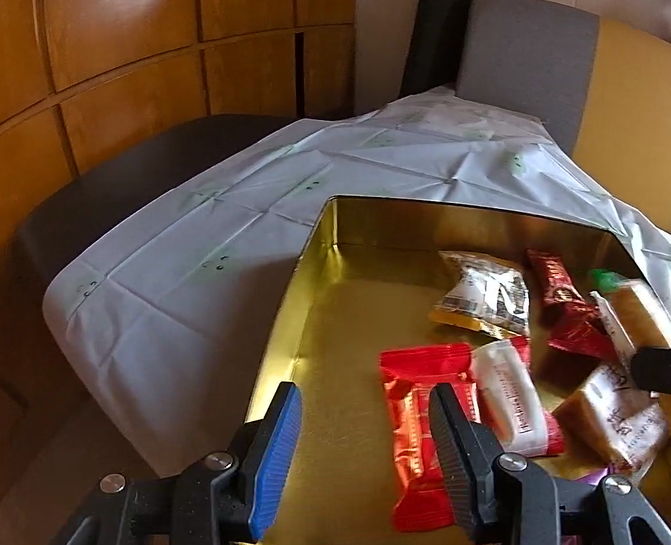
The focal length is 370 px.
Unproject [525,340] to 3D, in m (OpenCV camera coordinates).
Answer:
(0.134, 0.047, 0.233)

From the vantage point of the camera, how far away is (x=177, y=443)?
203mm

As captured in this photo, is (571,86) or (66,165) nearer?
(66,165)

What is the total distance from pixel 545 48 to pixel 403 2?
617mm

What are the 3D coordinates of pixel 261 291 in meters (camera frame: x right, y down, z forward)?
(-0.062, 0.015, 0.303)

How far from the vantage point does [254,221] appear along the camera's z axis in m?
0.39

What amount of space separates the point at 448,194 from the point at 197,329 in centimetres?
31.3

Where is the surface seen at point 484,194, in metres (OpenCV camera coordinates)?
(0.180, -0.097, 0.416)

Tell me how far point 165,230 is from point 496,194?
39.5cm

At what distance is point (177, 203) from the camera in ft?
1.41

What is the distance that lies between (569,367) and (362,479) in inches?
6.61

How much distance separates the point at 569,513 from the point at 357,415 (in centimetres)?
16.5

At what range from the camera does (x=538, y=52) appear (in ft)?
2.51

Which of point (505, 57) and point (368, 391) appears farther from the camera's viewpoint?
point (505, 57)

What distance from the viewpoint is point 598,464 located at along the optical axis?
0.16 m

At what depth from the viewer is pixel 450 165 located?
0.47m

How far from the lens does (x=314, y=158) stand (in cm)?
50.3

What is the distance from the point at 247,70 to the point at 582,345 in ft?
3.33

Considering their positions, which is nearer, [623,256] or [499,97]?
[623,256]

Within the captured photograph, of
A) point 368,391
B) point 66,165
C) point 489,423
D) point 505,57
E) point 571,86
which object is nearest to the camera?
point 489,423

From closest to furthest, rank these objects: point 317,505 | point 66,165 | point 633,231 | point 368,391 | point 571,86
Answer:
point 317,505, point 368,391, point 633,231, point 66,165, point 571,86

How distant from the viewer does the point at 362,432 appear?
0.666ft

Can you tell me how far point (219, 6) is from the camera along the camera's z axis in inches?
28.07
